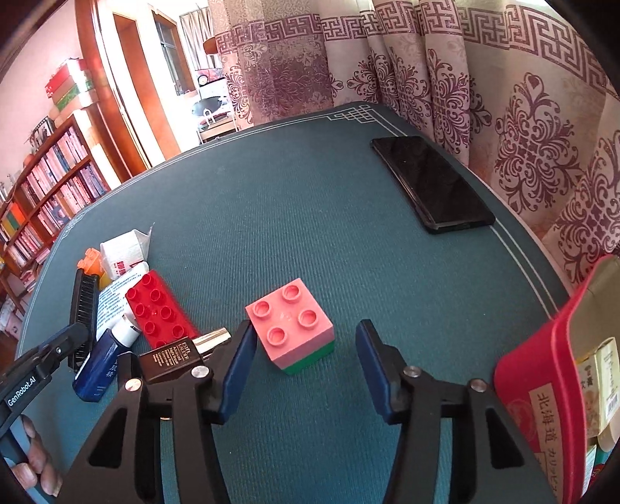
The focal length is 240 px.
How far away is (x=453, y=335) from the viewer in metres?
0.122

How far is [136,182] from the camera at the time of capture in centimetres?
35.5

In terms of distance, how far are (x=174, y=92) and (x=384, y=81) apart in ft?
9.219

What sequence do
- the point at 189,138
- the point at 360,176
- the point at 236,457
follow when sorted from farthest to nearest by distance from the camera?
1. the point at 189,138
2. the point at 360,176
3. the point at 236,457

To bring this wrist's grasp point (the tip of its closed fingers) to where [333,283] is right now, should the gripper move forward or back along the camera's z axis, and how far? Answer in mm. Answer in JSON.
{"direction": "forward", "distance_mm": 32}

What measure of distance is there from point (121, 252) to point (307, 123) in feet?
1.107

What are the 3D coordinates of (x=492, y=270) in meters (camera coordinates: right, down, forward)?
(0.142, 0.004, 0.141)

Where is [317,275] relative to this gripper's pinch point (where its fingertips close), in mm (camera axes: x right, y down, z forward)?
(7, -29, 37)

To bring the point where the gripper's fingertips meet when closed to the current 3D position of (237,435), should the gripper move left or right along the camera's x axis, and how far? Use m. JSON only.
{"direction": "left", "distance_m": 0.040}

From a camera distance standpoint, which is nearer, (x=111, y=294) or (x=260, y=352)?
(x=260, y=352)

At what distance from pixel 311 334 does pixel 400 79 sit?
0.354 m

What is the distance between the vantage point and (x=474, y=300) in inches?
5.19

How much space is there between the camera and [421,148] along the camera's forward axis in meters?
0.239

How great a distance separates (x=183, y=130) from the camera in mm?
2146

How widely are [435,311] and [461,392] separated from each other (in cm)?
7.6

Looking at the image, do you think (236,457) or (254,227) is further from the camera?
(254,227)

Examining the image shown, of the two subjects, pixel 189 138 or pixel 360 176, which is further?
pixel 189 138

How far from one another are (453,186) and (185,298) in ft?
0.863

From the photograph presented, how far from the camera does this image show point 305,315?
11.1 cm

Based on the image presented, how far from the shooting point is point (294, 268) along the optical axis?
0.174m

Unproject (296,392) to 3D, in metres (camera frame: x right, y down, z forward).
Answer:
(-0.005, 0.071, 0.121)

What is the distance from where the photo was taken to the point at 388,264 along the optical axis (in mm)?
162

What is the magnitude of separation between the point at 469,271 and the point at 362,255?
0.084m

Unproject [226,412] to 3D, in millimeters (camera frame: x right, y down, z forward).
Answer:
(-27, 49, 66)

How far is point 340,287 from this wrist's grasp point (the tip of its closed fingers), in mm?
42

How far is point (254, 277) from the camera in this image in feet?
0.573

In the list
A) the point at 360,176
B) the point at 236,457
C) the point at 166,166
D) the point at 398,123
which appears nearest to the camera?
the point at 236,457
